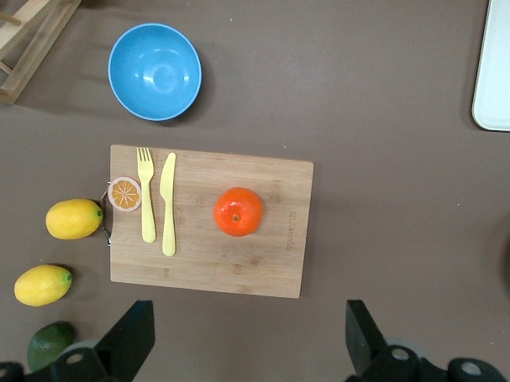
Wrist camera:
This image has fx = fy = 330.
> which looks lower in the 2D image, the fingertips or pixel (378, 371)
Pixel (378, 371) is lower in the 2D image.
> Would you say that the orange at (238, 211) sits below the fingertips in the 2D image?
No.
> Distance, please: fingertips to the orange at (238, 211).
The separation between the fingertips and the orange at (238, 211) measures 31.4 cm.
